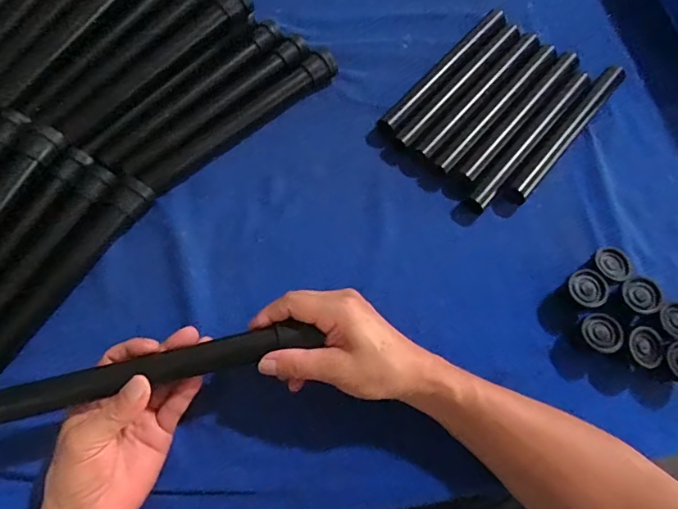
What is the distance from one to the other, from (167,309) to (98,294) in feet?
0.230

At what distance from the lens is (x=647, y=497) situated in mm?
334

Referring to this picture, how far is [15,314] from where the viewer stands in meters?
0.416

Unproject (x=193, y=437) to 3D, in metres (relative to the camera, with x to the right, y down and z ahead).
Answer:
(-0.124, 0.155, 0.395)

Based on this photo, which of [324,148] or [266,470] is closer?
[266,470]

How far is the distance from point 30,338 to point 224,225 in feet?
0.658

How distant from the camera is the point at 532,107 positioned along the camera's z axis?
486 millimetres

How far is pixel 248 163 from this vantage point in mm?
482

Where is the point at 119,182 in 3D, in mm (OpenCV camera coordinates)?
(-214, -71, 444)

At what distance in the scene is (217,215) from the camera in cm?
46.3

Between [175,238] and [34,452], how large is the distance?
0.698 feet

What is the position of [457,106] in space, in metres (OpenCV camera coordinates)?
(0.128, -0.160, 0.496)

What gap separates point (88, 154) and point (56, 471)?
0.943 ft

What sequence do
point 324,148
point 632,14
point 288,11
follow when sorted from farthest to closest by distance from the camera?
point 632,14
point 288,11
point 324,148

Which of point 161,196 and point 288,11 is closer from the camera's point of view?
point 161,196

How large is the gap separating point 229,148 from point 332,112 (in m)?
0.120

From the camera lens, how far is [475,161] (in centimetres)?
47.4

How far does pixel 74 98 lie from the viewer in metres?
0.464

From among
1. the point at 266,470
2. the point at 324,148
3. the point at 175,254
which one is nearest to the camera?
the point at 266,470

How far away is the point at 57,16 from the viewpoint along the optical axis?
1.520ft

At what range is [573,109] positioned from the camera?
1.578ft

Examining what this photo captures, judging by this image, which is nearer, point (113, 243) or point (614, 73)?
point (113, 243)

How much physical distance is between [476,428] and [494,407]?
0.070 ft
